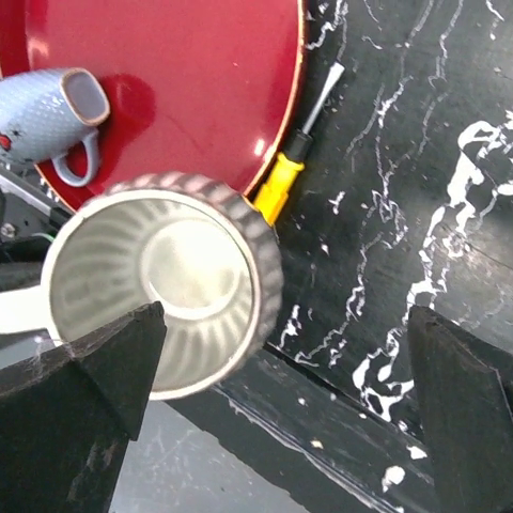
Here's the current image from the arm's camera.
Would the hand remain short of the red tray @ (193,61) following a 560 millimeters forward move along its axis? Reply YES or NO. NO
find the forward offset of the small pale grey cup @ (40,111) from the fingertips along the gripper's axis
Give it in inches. roughly 9.0 inches
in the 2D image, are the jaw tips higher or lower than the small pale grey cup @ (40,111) lower
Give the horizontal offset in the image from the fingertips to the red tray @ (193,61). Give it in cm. left: 7.2 centimeters
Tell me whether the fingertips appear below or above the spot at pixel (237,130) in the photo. below
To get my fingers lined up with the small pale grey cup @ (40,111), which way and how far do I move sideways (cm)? left: 19.0 centimeters
